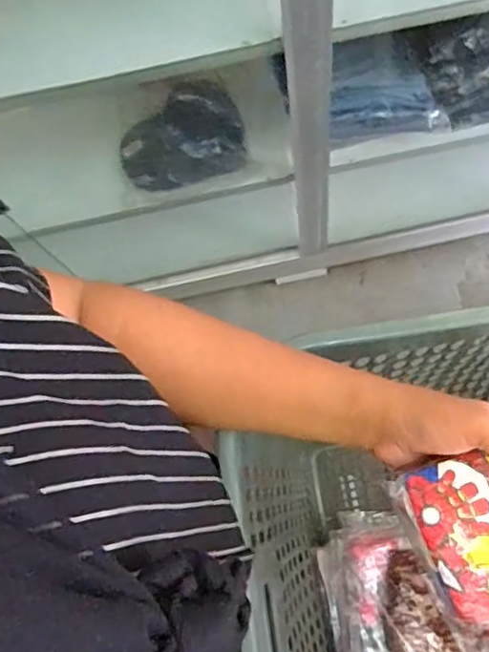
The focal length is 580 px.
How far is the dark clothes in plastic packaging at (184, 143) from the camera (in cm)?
99.6
